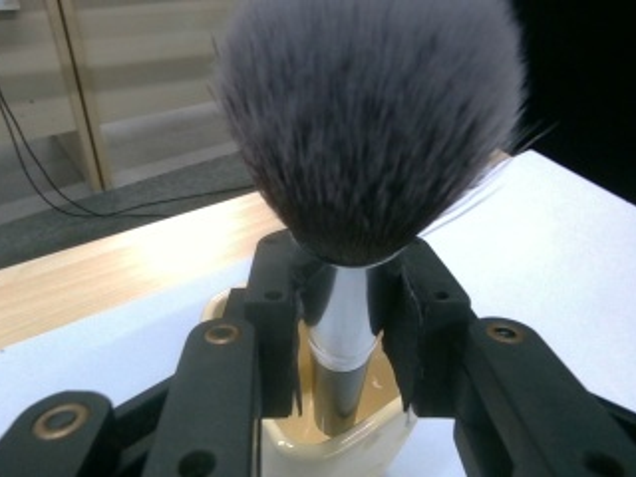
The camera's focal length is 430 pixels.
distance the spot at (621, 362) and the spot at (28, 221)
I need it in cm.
147.8 centimetres
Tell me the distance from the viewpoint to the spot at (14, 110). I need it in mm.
1102 millimetres
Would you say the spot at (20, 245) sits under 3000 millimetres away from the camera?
Yes
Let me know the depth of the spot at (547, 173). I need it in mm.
528 millimetres
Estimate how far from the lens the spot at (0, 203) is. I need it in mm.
1319 millimetres
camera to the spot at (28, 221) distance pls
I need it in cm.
128.4 centimetres
